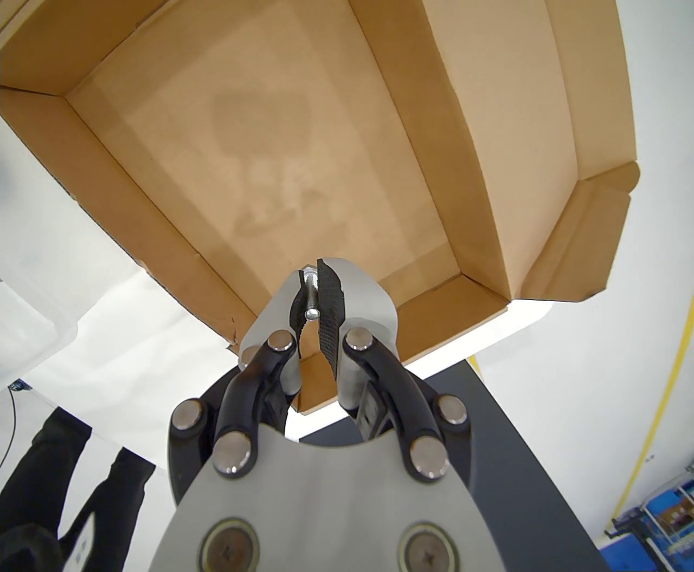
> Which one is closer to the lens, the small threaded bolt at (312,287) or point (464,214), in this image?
the small threaded bolt at (312,287)
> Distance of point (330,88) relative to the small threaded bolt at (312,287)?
154 millimetres
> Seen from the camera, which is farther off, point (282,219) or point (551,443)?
point (551,443)
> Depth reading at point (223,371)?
301 millimetres
